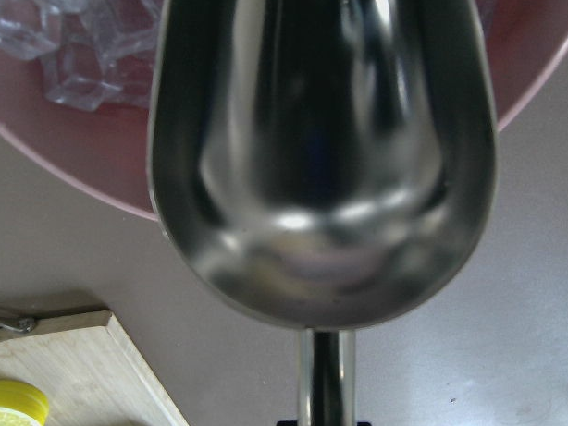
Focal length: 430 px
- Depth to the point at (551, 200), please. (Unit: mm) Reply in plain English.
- Estimated at 282 millimeters.
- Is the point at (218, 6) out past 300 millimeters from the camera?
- No.
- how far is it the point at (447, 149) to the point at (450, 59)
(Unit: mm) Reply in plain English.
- Roughly 28 millimeters in a straight line.
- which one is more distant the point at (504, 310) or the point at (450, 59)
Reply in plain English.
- My answer is the point at (504, 310).
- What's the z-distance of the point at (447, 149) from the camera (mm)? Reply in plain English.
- 139 millimeters.
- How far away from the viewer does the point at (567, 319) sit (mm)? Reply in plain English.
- About 359 millimeters from the camera.
